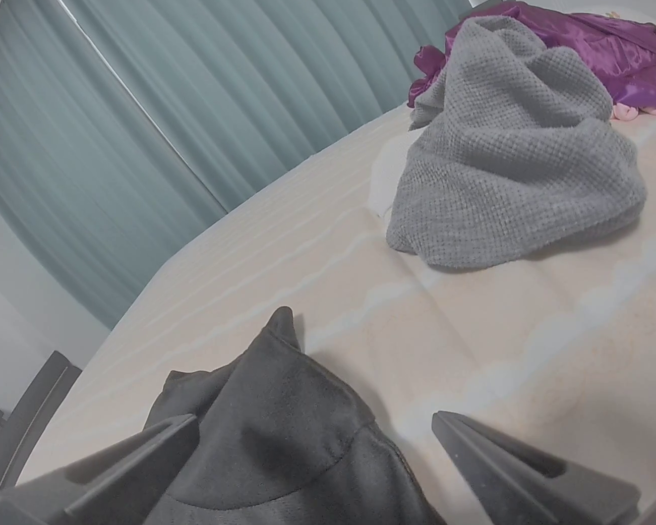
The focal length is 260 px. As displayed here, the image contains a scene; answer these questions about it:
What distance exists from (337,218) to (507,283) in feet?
0.695

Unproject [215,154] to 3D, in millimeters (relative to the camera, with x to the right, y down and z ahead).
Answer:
(-557, -557, 1209)

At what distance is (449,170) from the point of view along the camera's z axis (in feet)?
0.475

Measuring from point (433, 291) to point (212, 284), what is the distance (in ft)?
1.131

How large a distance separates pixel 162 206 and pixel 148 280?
0.584m

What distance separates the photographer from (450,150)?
0.144 metres

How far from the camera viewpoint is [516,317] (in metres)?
0.102

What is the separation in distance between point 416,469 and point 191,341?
0.884ft

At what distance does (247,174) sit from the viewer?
1.271 meters

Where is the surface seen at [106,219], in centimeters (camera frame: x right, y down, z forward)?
(-138.7, -30.8, 131.3)

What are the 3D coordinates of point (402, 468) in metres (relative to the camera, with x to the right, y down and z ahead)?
(0.028, 0.071, 0.074)

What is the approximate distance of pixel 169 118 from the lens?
1.096m

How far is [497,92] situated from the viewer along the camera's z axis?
0.123 metres

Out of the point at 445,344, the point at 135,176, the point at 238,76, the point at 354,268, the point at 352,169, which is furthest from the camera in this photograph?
the point at 135,176

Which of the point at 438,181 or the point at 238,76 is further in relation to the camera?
the point at 238,76

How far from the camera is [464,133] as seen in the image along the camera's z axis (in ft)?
0.425

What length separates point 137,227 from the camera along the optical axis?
1361 millimetres

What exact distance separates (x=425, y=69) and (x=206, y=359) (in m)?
0.382

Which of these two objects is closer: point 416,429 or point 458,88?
point 416,429

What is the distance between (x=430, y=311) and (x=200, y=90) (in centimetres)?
142.2

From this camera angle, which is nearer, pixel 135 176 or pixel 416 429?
pixel 416 429

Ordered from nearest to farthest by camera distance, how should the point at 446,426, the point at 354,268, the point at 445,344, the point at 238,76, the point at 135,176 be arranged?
the point at 446,426
the point at 445,344
the point at 354,268
the point at 238,76
the point at 135,176

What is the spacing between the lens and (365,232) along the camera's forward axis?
23.9cm
